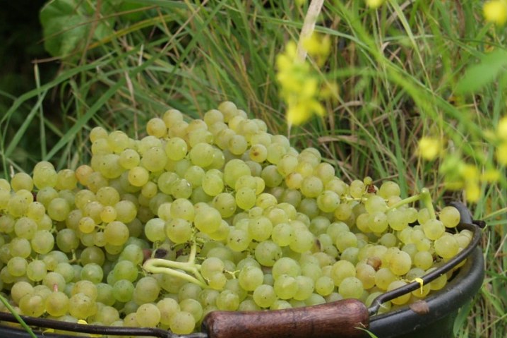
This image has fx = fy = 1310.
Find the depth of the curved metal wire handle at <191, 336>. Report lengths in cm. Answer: 72.6 cm
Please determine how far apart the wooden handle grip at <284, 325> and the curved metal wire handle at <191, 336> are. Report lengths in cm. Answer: 5.2 cm
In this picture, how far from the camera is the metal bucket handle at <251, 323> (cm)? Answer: 71.9 cm
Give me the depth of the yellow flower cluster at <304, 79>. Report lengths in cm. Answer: 50.3 cm
